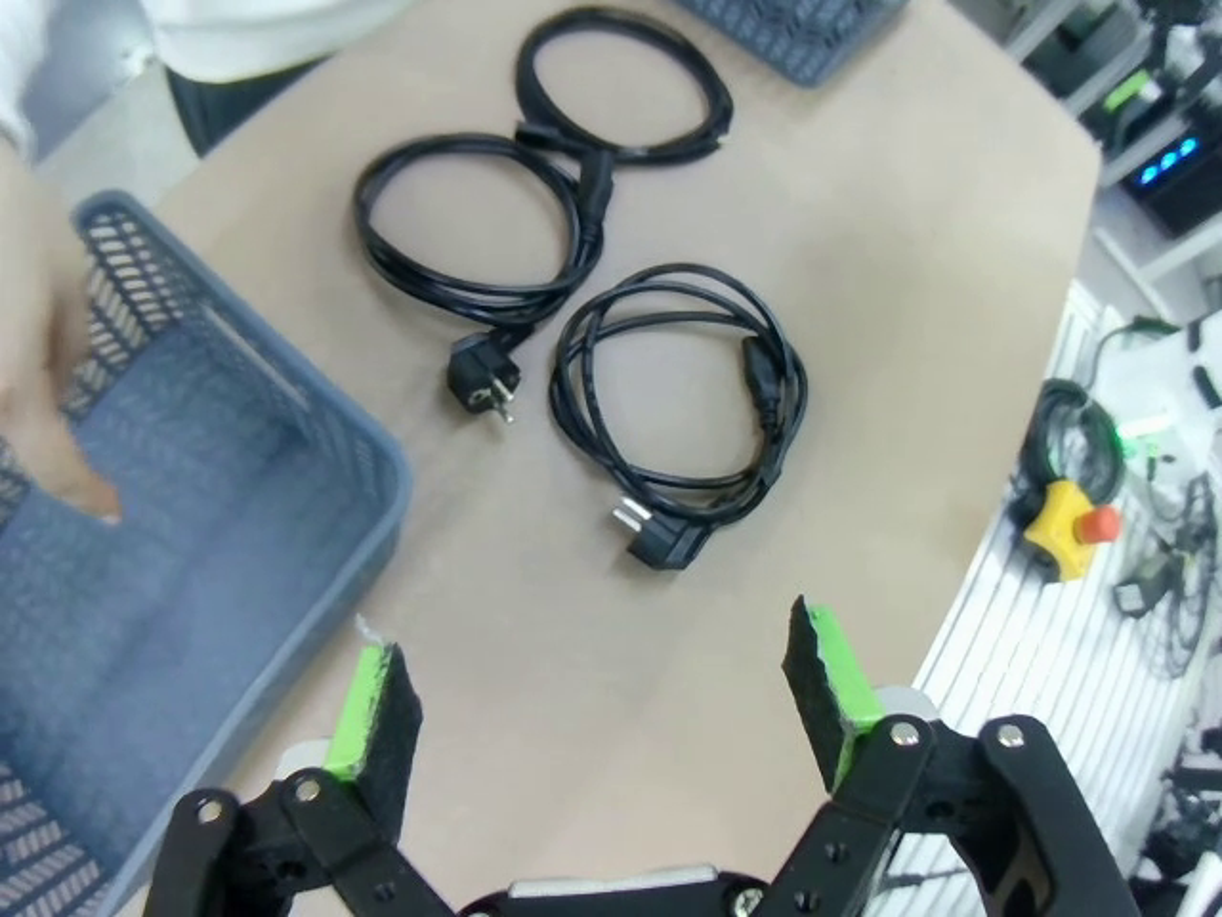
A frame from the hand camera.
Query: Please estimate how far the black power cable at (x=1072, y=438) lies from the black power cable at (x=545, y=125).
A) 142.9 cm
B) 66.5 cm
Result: B
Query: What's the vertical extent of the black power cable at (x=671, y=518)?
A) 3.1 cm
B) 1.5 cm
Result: A
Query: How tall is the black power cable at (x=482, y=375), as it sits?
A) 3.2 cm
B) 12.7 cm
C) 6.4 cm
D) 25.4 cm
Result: A
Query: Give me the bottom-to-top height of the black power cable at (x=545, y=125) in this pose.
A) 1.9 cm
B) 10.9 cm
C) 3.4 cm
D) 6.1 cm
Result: A
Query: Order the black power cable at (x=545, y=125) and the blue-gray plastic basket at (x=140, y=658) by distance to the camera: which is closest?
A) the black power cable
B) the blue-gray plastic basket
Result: B
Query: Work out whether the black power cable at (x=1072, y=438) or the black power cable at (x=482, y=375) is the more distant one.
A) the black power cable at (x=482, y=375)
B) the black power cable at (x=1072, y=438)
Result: B
